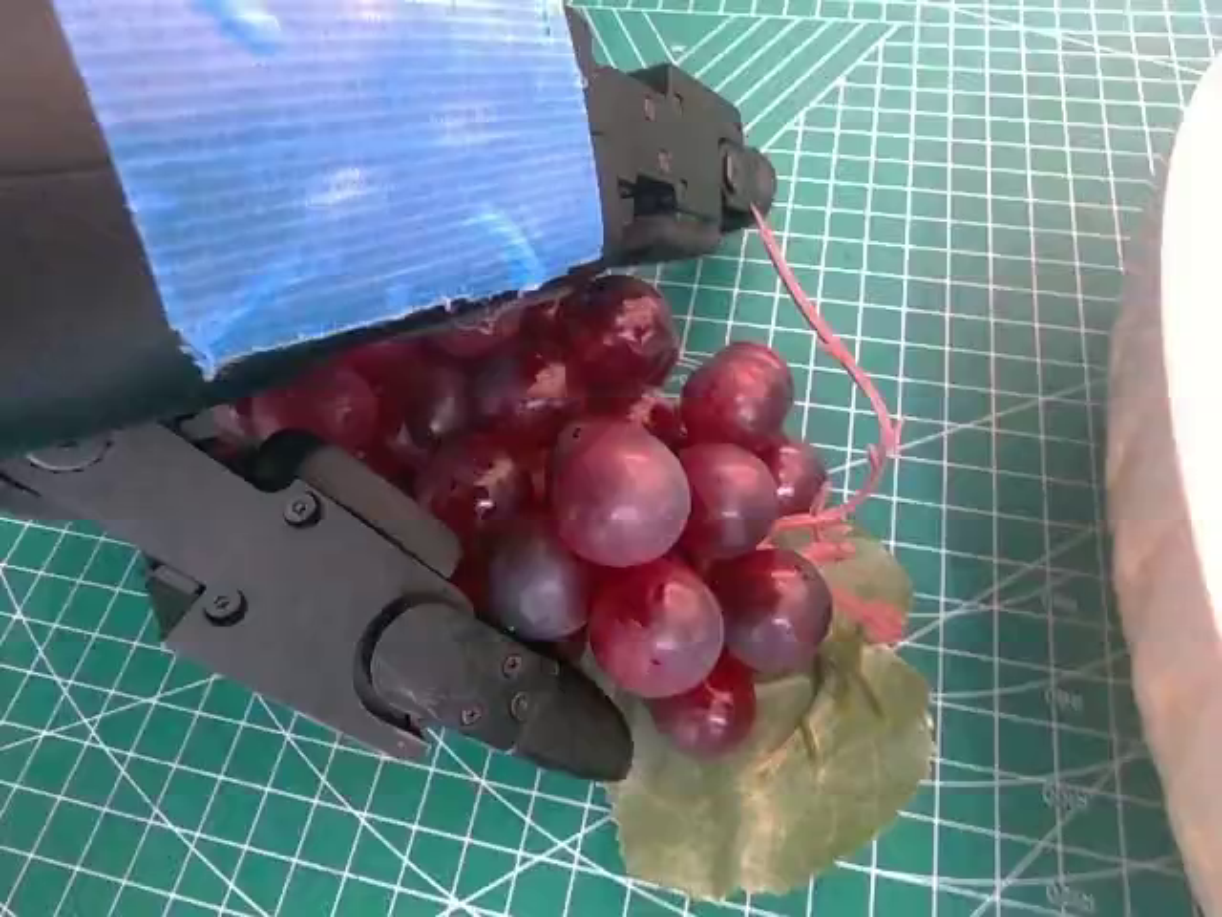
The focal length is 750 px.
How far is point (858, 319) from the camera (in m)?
0.17
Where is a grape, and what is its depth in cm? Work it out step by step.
Pixel: (623, 514)
Edges: (619, 419), (619, 566)
Apparent size = 566 - 419 = 147 px
Real size ≈ 2.1 cm
Depth = focal length · real size / apparent size = 750 · 2.1 / 147 = 10.7 cm
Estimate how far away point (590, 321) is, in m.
0.13
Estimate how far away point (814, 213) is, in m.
0.19
